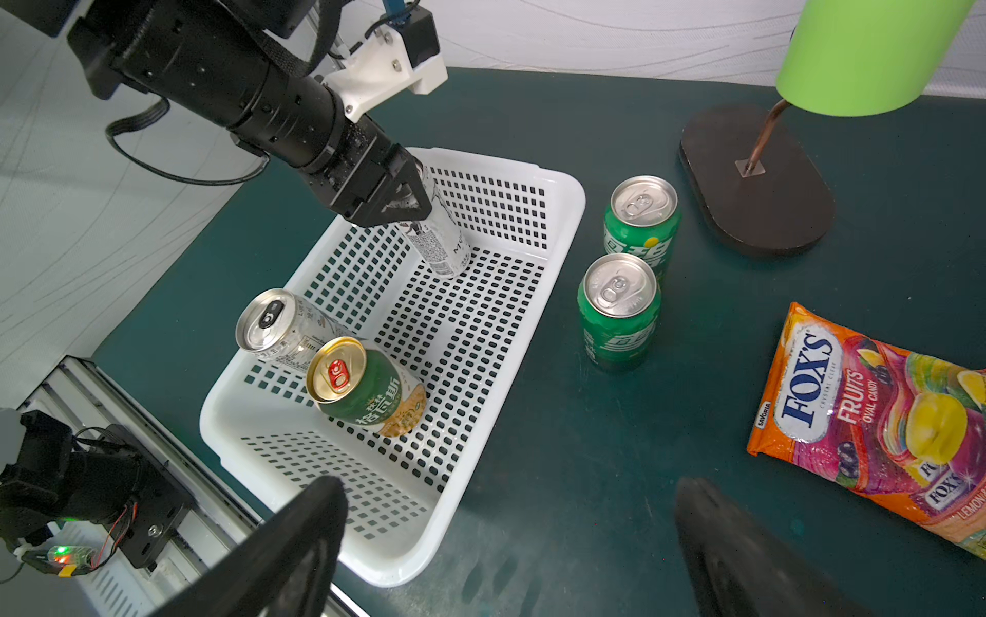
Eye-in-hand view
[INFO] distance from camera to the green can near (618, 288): 278 mm
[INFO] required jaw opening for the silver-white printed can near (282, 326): 69 mm
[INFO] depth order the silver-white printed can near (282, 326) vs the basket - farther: the basket
